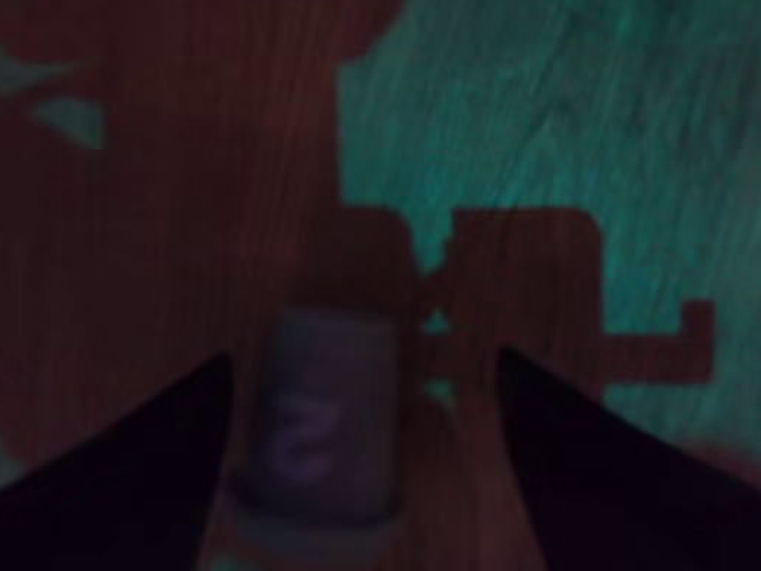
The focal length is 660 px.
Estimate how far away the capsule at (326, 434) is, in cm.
13.7
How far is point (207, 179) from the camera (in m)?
0.145
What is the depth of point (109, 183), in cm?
14.7
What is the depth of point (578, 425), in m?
0.094
